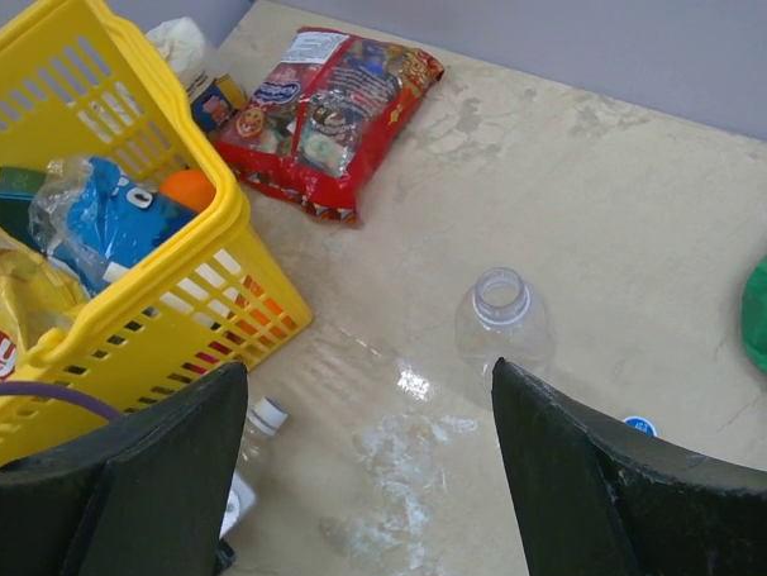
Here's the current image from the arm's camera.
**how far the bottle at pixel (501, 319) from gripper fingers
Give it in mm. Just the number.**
141

